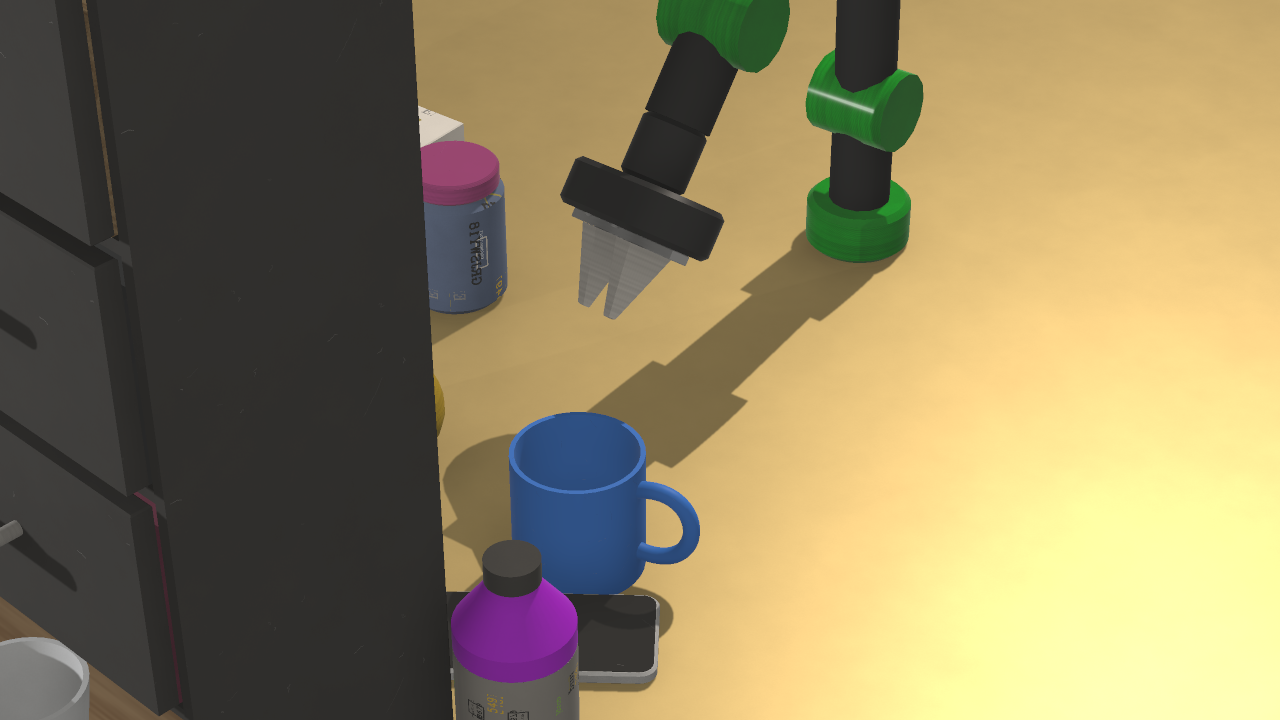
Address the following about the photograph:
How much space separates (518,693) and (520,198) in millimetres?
612

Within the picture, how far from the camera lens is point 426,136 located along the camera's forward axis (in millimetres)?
1726

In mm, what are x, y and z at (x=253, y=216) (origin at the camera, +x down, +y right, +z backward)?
(-61, -164, -1087)

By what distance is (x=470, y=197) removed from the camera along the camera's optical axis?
1661 millimetres

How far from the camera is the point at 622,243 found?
4.959 feet

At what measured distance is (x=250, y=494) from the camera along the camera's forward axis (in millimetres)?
1156

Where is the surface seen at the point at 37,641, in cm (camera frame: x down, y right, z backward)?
(14.3, -30.7, -129.9)

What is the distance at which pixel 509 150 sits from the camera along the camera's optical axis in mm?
1893

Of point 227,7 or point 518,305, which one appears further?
point 518,305

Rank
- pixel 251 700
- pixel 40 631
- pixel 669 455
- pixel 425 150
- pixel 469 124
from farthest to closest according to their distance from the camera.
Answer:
1. pixel 469 124
2. pixel 425 150
3. pixel 669 455
4. pixel 40 631
5. pixel 251 700

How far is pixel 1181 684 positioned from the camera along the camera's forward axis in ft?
4.62

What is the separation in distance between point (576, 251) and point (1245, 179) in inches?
19.46

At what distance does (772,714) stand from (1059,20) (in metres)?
0.86

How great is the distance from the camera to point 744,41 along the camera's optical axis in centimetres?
150.2

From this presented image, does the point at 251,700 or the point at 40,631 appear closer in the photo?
the point at 251,700

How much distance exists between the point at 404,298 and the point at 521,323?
0.52 meters

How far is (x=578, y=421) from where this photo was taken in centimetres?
148.7
